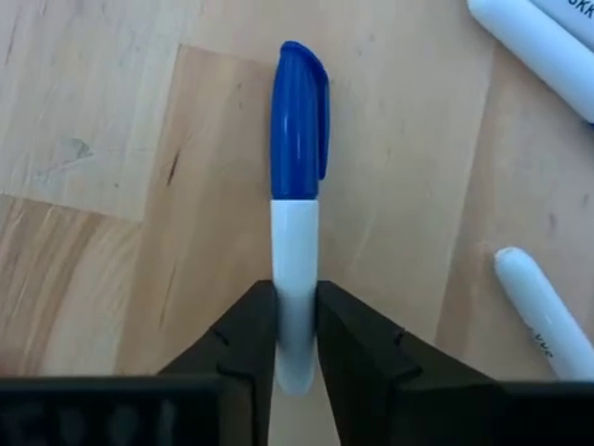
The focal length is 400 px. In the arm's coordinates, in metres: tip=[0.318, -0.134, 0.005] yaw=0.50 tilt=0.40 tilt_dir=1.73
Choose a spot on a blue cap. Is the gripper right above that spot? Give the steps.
Blue cap: at (300, 118)
Spot straight below the gripper: (295, 296)
Offset right in the picture ≈ -0.002 m
Offset up in the picture ≈ 0.043 m
Picture right, in the arm's axes = (cos(yaw), sin(yaw)) = (cos(0.50), sin(0.50)) = (0.878, 0.479)
Picture up, in the arm's axes = (-sin(yaw), cos(yaw)) = (-0.479, 0.878)
Move = offset right × picture right + offset up × picture up = -0.002 × (0.878, 0.479) + 0.043 × (-0.479, 0.878) = (-0.022, 0.037) m
Goal = tip + move = (0.318, -0.134) + (-0.022, 0.037) = (0.296, -0.097) m
Distance to move = √((-0.022)² + 0.037²) = 0.043 m
Lined up (within 0.02 m)? 0.043 ≥ 0.02, so no
